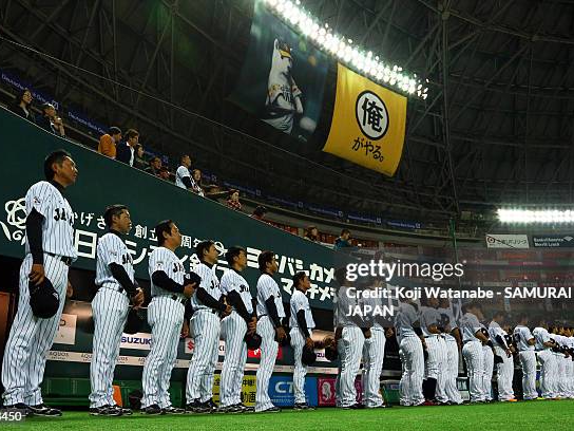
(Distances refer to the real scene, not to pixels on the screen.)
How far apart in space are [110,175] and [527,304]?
7949 mm

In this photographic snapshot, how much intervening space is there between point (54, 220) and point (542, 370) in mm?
10389

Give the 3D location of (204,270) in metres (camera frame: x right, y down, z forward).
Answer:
(-0.85, 0.57, 5.71)

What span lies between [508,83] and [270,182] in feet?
35.7

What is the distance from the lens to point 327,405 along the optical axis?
977cm

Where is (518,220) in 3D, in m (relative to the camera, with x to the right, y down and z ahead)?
(11.02, 0.23, 26.95)

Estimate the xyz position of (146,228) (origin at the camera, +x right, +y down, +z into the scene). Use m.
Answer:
(-1.88, 0.18, 7.45)

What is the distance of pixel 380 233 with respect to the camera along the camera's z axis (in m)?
27.1

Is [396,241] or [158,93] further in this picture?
[396,241]

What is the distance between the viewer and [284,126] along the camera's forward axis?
558 inches

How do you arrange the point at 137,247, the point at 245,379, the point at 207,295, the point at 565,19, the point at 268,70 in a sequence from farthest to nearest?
the point at 565,19, the point at 268,70, the point at 245,379, the point at 137,247, the point at 207,295

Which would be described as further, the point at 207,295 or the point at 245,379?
the point at 245,379

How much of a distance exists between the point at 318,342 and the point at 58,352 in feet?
11.2

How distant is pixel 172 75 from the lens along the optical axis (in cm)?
1654

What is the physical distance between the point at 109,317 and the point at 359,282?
4.67 metres

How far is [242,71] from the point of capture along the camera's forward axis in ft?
43.6

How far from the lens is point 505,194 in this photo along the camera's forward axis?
29.0 meters

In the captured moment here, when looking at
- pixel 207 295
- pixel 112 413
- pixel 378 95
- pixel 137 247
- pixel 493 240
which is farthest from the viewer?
pixel 493 240

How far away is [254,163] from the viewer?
22712 mm

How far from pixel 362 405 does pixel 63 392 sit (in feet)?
12.5

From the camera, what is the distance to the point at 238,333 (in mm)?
5940

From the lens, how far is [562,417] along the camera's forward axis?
4.58 meters

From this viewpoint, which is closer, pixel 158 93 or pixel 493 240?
pixel 158 93
